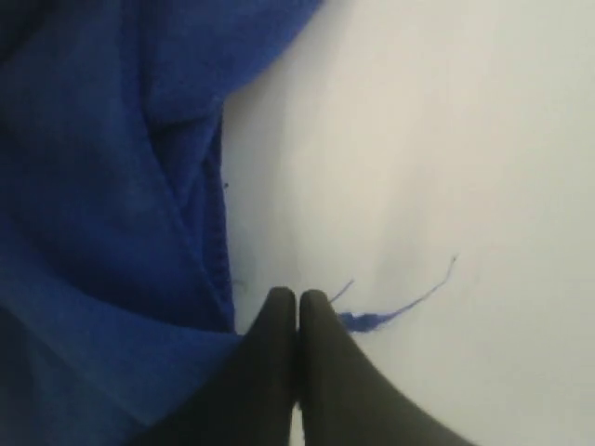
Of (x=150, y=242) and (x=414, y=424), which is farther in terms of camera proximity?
(x=150, y=242)

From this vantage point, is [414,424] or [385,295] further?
[385,295]

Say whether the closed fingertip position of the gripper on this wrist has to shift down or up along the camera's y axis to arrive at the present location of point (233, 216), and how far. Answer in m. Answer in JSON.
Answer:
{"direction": "up", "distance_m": 0.027}

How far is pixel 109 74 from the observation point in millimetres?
137

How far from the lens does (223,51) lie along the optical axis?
5.51 inches

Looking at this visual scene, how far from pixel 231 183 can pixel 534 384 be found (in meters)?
0.116

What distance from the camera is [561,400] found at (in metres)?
0.136

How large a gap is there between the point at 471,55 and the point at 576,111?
35mm

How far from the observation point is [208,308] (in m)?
0.143

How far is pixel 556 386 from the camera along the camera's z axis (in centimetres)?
13.6

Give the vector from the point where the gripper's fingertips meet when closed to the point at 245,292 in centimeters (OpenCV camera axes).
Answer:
(-1.8, 0.0, 4.4)

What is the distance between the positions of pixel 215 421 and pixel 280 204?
0.102 metres

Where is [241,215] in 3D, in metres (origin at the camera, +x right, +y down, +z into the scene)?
(-0.020, 0.004, 0.165)

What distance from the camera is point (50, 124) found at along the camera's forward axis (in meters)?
0.144

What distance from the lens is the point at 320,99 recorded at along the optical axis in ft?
0.516

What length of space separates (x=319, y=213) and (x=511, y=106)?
0.224 ft

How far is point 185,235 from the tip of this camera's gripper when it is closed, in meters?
0.046

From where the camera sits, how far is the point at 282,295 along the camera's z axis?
11.1cm

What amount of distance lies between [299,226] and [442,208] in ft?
0.155

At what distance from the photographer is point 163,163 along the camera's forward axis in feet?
0.467

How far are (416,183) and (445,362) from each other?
0.057 meters

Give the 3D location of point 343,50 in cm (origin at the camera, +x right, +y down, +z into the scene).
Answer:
(1.6, -5.2, 15.5)

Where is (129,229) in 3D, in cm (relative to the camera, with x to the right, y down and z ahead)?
(-5.1, 0.8, 14.2)

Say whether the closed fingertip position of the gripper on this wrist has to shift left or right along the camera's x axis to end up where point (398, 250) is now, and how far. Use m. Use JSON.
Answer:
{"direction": "right", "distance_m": 0.034}

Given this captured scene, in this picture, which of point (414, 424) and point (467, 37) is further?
point (467, 37)
